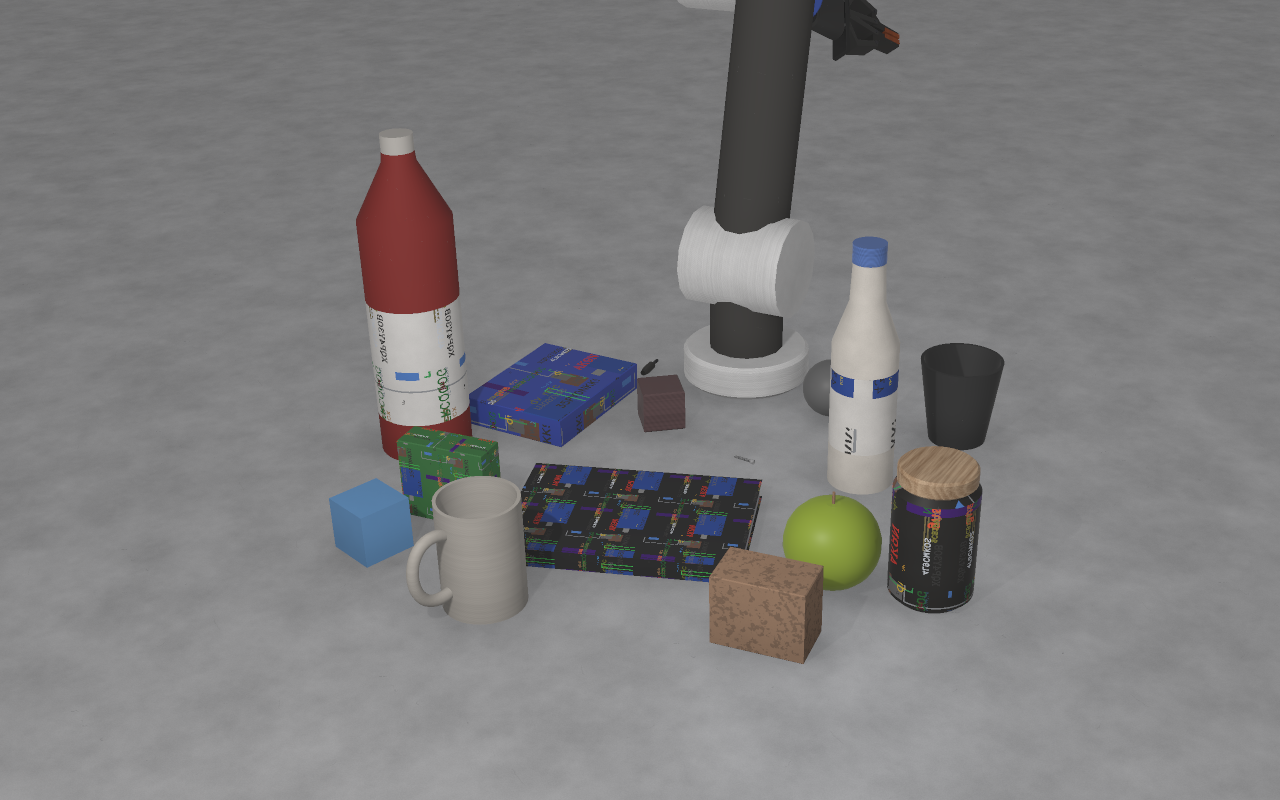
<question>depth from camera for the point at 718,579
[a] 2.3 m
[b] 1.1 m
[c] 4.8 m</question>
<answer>[b]</answer>
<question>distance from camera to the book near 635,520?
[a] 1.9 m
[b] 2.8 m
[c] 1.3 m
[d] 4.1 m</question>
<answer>[c]</answer>
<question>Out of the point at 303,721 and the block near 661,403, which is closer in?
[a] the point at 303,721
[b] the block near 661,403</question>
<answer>[a]</answer>
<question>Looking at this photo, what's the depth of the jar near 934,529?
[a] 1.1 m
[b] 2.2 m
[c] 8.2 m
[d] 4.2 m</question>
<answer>[a]</answer>
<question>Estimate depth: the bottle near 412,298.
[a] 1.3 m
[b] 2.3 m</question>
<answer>[a]</answer>
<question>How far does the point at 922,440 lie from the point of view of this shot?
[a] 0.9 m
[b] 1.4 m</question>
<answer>[b]</answer>
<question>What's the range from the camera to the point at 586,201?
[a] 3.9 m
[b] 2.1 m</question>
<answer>[b]</answer>
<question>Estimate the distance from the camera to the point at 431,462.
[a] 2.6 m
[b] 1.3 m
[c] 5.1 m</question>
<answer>[b]</answer>
